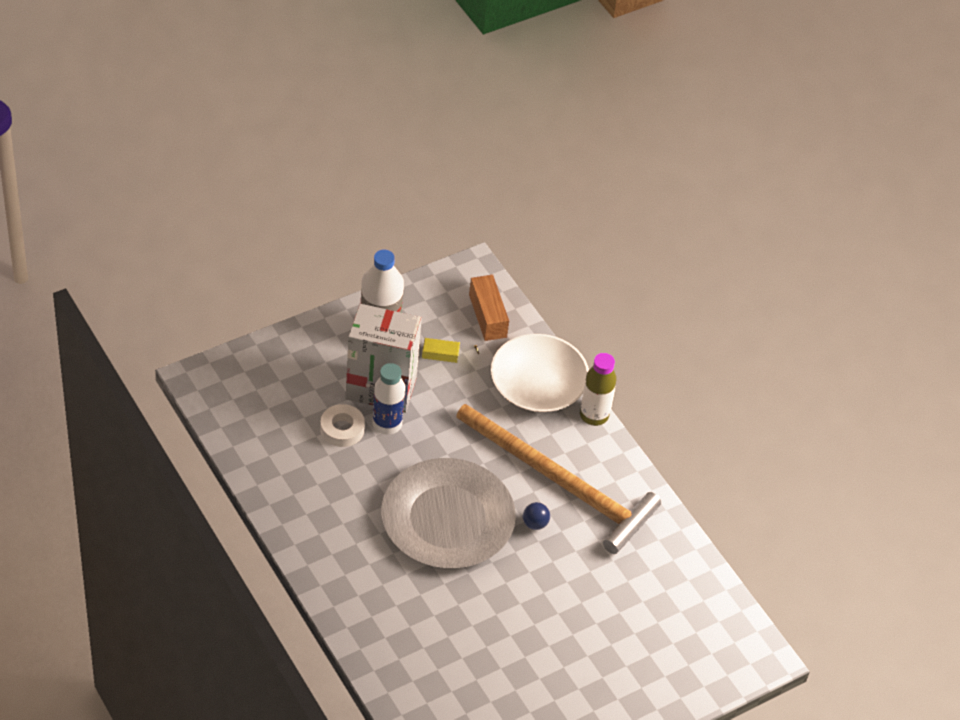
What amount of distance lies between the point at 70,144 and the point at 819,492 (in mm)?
1720

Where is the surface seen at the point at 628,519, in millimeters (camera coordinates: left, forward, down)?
(-212, 3269, 228)

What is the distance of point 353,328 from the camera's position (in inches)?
129.69

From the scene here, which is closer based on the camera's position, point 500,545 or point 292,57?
point 500,545

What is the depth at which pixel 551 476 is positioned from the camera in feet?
10.888

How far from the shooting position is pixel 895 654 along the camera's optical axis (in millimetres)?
4165

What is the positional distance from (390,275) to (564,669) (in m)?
0.638

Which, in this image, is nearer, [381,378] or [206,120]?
[381,378]

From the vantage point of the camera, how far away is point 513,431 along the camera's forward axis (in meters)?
3.386

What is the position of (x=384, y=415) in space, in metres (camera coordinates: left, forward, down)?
(0.139, 3.329, 0.081)

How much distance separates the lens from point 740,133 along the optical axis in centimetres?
497.6

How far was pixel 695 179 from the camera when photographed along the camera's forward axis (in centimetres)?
487.9

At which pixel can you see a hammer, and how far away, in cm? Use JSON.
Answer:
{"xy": [568, 481], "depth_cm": 330.7}

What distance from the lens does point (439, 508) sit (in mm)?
3283

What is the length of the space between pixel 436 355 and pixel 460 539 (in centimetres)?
32.9

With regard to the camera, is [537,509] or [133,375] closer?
[537,509]

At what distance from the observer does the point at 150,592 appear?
3.318m

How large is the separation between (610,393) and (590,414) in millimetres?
54

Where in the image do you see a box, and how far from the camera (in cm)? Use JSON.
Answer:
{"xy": [380, 348], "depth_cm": 328.9}
